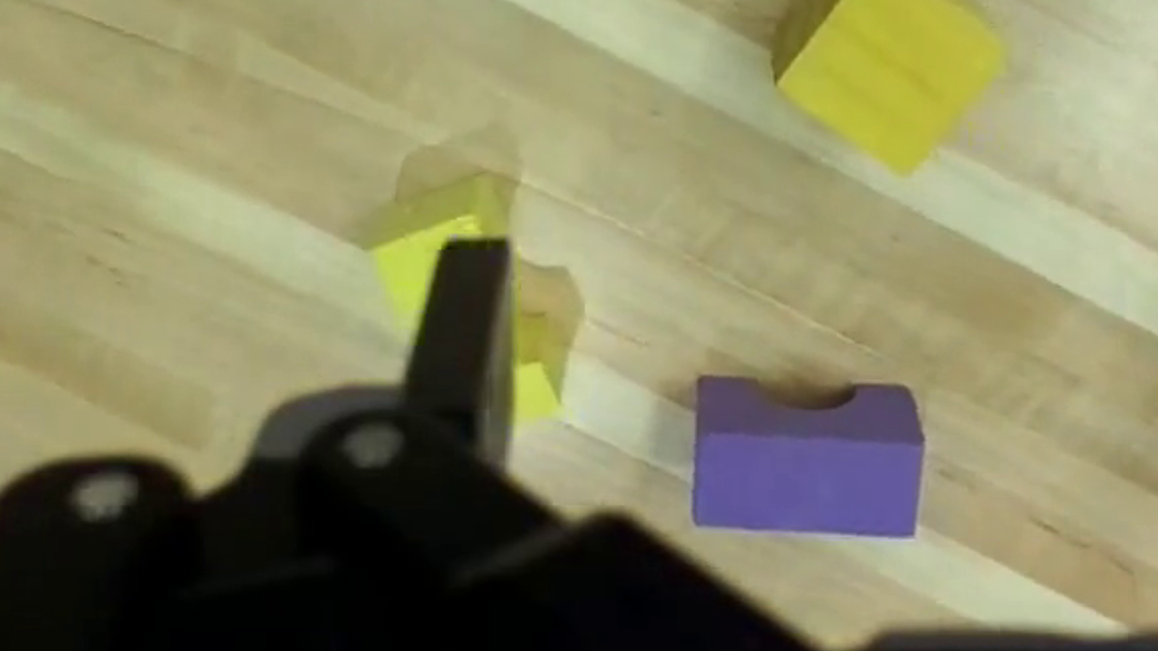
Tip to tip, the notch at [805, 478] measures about 7.6 cm.
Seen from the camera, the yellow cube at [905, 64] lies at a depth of 42.9 cm.
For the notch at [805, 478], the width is 4.3 cm.
